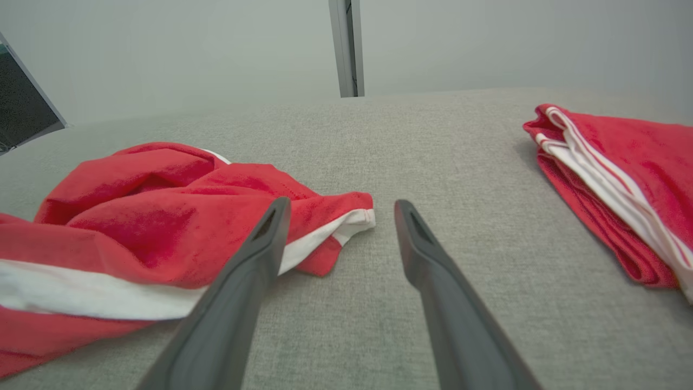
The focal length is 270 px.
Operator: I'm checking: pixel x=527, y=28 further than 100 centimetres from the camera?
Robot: No
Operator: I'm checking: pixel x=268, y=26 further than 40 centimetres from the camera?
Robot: Yes
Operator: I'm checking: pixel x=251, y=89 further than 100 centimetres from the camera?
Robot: No
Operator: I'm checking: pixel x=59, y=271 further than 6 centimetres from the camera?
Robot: Yes
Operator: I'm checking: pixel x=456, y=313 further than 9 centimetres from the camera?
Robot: No
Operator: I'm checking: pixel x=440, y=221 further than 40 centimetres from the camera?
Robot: No
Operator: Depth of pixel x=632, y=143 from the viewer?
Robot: Around 18.7 centimetres.
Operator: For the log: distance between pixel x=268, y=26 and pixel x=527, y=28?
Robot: approx 57.3 centimetres
